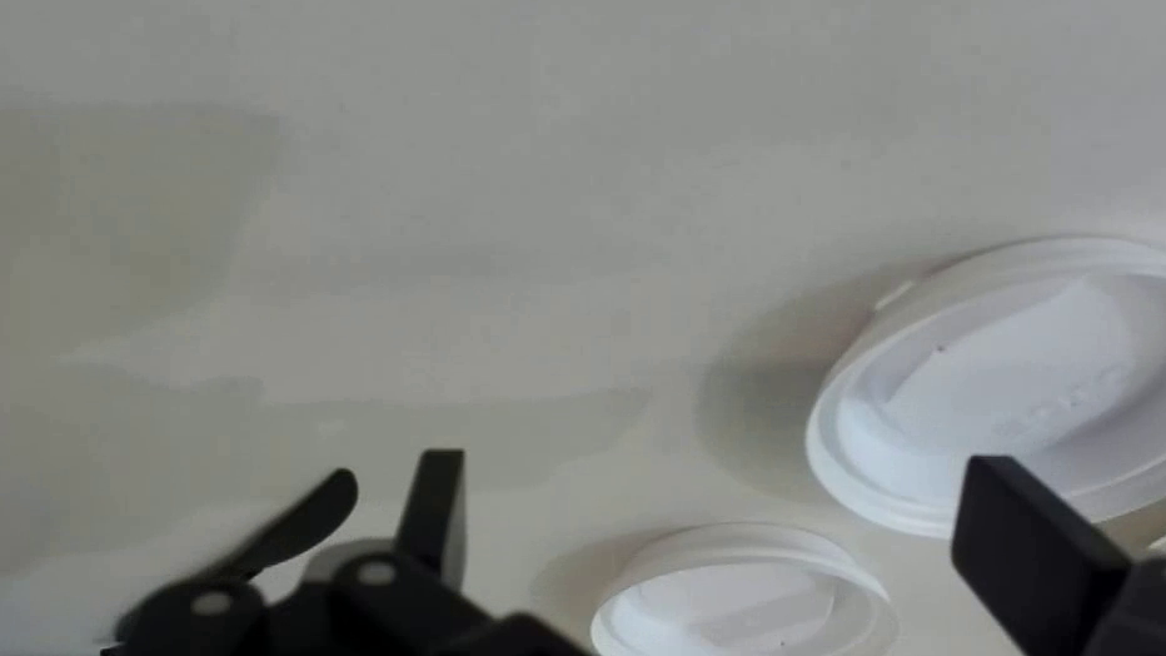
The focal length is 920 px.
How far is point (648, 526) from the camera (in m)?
0.27
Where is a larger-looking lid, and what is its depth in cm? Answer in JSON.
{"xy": [1044, 372], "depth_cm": 20.7}
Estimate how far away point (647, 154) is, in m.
0.17
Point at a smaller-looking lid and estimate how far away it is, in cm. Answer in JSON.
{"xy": [730, 616], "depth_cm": 30.4}
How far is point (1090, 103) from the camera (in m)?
0.16
